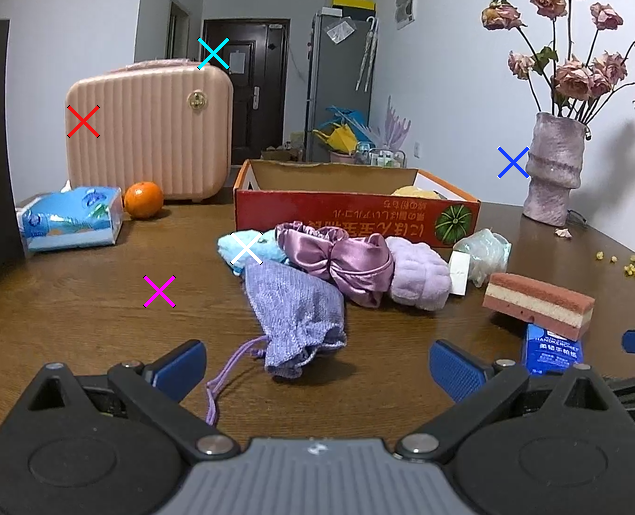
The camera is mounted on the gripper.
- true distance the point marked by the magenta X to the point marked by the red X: 390 mm.
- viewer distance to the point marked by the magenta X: 311 mm.
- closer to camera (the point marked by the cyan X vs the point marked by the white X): The point marked by the white X.
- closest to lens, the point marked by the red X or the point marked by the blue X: The point marked by the red X.
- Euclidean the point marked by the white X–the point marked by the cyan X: 4726 mm.
